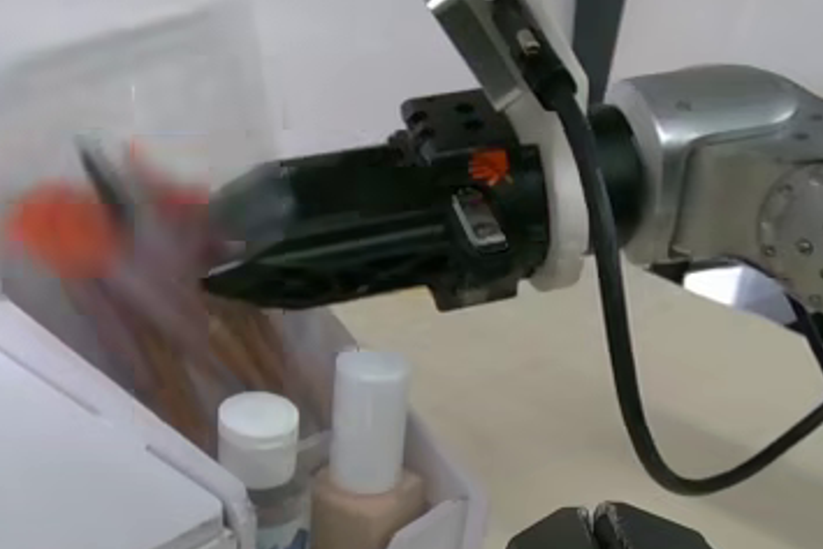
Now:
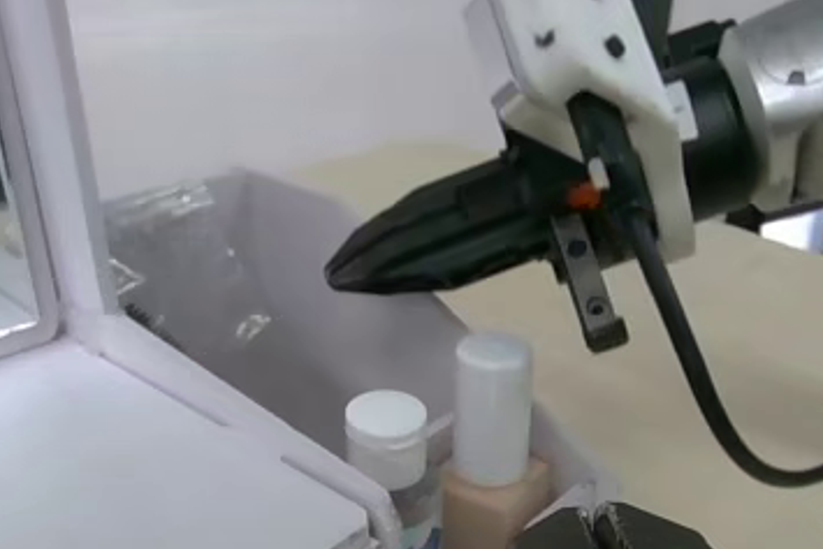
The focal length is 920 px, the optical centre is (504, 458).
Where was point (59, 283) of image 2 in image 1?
out of view
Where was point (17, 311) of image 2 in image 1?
out of view
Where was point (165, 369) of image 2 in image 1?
[43, 355]
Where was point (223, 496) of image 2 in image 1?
[83, 479]
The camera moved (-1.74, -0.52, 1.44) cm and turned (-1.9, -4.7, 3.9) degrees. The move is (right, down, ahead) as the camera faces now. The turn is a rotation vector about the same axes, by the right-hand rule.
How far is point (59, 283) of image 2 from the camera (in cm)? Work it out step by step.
Same point in image 1: out of view, so can't triangulate
Depth ≈ 26.4 cm
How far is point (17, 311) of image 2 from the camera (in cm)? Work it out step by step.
Same point in image 1: out of view, so can't triangulate
Depth ≈ 26.2 cm
